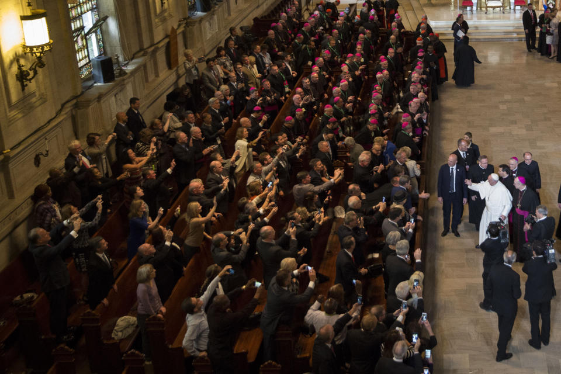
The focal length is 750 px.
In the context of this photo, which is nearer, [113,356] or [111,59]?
[113,356]

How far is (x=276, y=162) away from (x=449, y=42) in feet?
46.0

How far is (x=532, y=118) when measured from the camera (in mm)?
16719

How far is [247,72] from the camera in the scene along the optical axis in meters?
15.8

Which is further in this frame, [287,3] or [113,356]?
[287,3]

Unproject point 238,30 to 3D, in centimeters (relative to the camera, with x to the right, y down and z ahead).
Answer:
(-114, -424, 2025)

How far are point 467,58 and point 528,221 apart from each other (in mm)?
9234

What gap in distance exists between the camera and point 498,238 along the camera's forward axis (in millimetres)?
9617

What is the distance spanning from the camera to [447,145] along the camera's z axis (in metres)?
15.5

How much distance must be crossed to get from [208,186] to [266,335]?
310 centimetres

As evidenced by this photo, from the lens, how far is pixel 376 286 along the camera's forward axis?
32.1 feet

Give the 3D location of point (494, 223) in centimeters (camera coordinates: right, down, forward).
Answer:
(274, 47, 961)

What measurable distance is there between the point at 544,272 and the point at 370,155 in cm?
322

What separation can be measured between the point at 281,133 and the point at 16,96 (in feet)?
13.6

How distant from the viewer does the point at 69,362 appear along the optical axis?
7555 millimetres

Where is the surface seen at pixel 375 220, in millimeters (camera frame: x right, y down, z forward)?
(1260, 446, 9953)

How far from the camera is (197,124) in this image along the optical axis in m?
13.5

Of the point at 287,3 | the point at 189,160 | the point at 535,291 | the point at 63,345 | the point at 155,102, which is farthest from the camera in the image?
the point at 287,3

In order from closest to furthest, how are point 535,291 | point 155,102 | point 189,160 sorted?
1. point 535,291
2. point 189,160
3. point 155,102

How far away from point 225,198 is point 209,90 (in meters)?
5.02

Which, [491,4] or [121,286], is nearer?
[121,286]

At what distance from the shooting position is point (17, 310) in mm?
8328

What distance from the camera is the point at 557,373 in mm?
8906
